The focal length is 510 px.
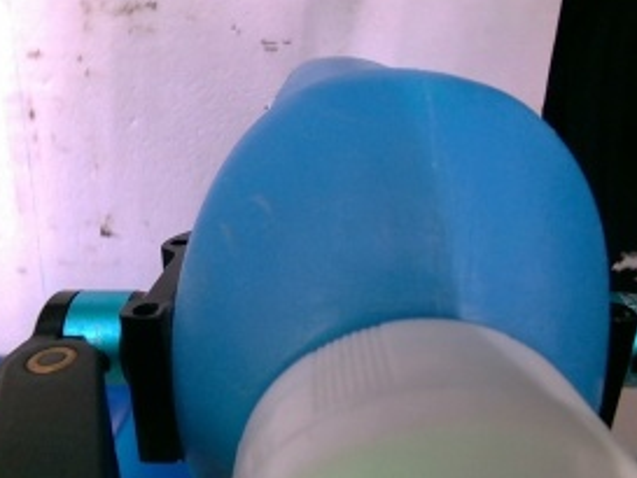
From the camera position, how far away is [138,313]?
0.097 metres

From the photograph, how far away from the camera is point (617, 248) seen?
0.394 metres

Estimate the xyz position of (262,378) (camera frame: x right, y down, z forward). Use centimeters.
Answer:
(-0.9, 2.2, 7.8)

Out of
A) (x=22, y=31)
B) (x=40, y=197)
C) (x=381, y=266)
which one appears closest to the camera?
(x=381, y=266)

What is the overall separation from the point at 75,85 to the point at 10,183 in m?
0.070

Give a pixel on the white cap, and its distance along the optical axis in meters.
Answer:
(423,439), 0.053 meters

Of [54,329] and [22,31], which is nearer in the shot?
[54,329]

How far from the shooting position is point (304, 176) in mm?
83

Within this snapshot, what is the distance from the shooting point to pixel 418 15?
28.6 centimetres

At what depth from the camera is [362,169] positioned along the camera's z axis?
82 millimetres

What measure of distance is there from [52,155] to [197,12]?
11.5 centimetres

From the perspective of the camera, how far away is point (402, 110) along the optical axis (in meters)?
0.085

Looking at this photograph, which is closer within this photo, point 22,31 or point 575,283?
point 575,283

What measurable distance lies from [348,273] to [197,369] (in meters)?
0.031

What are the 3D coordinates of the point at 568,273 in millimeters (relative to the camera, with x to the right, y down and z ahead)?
(41, 6, 83)

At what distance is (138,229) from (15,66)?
109mm

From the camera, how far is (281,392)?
0.225ft

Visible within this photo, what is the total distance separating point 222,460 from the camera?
3.26 inches
